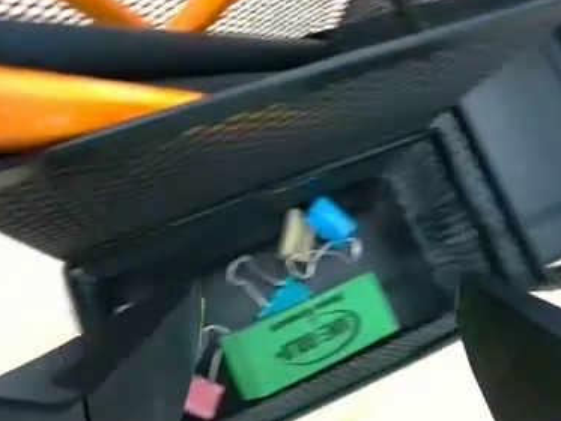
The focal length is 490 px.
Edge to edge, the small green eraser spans 1.9cm.
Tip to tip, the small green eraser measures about 5.1cm.
